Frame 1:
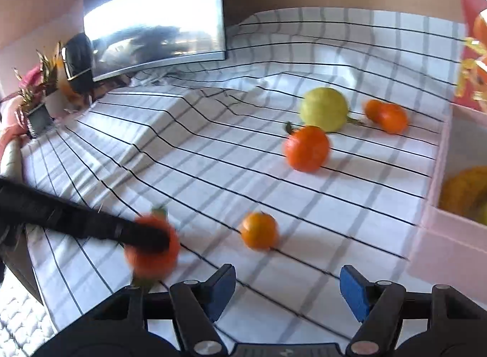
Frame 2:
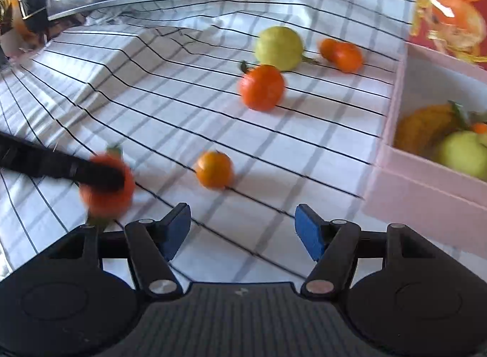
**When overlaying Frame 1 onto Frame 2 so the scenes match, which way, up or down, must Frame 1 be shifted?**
Up

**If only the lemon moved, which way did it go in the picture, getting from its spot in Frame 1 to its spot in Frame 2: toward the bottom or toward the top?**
Toward the top

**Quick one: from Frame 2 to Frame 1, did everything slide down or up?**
Down

